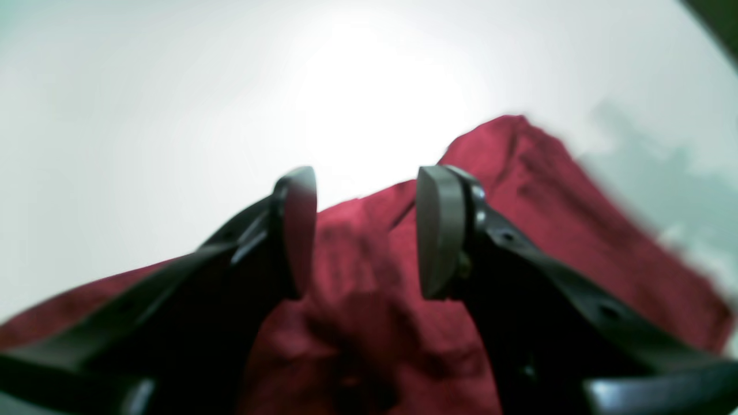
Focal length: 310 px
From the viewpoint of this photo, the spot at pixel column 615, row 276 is 20.2 cm away.
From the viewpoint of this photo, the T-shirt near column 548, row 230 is 20.5 cm away.
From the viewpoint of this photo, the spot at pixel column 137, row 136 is 17.0 cm away.
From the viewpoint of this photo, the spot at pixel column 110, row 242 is 14.6 cm away.
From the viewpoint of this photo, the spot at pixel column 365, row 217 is 17.4 cm away.
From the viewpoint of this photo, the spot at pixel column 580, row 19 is 32.3 cm away.
